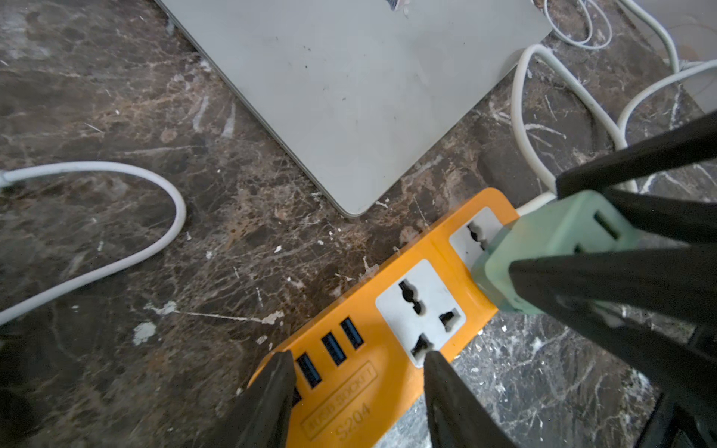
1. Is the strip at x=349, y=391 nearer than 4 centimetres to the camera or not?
No.
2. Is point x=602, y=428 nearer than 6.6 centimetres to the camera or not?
No.
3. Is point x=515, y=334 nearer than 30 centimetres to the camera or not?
Yes.
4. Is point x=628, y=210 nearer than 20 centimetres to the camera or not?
Yes.
